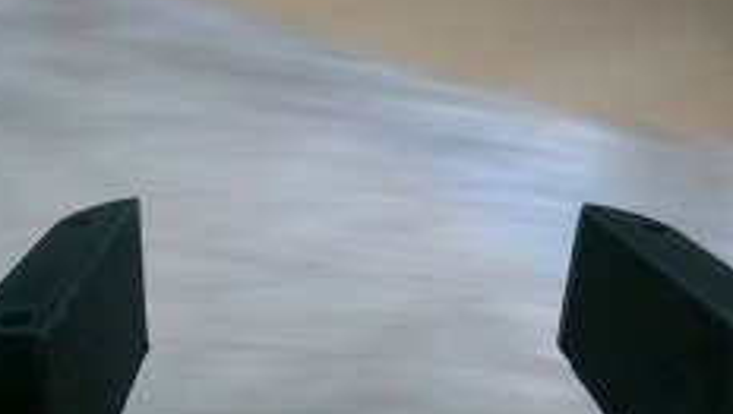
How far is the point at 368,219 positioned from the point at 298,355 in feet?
0.146

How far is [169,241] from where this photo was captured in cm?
17.4

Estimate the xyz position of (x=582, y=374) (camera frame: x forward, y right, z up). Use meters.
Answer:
(0.105, 0.032, -0.025)

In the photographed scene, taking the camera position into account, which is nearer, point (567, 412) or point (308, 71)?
point (567, 412)

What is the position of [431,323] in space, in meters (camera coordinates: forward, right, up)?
(0.168, 0.015, -0.028)

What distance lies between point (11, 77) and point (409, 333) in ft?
0.478

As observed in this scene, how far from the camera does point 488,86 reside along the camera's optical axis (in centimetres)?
22.6

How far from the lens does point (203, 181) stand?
18.8cm

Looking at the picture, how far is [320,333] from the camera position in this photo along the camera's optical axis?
0.163m

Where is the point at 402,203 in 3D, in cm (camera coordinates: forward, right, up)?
(19.1, 0.9, 0.1)

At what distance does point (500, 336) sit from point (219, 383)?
0.068 m

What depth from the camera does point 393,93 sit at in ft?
0.721

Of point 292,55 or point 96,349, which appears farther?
point 292,55

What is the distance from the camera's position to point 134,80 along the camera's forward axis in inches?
8.29

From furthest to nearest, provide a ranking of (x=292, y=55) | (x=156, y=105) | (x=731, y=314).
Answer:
(x=292, y=55), (x=156, y=105), (x=731, y=314)

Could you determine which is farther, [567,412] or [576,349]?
[567,412]

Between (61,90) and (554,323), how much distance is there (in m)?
0.157

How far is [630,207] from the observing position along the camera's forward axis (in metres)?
0.200

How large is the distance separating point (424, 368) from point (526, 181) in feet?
0.225

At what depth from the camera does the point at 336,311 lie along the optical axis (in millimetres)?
167

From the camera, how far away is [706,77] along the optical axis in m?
0.242

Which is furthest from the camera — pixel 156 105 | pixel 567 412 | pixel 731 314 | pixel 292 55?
pixel 292 55
